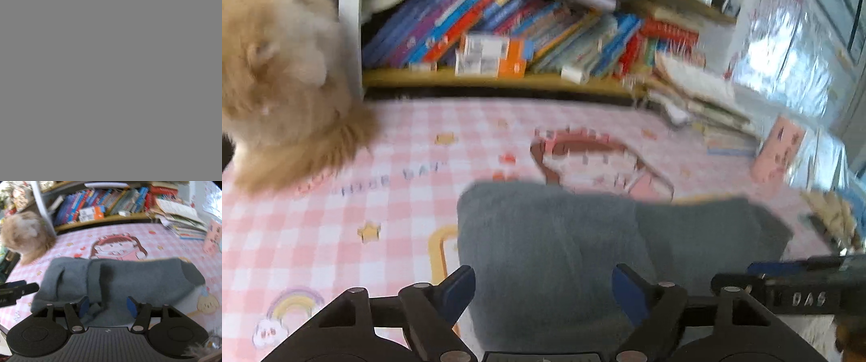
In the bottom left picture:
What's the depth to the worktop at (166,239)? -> 38.9 cm
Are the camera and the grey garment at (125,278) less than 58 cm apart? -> yes
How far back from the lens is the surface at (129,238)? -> 42.1 cm
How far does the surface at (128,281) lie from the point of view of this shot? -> 25.0 cm
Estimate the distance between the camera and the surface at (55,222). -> 59.6 cm
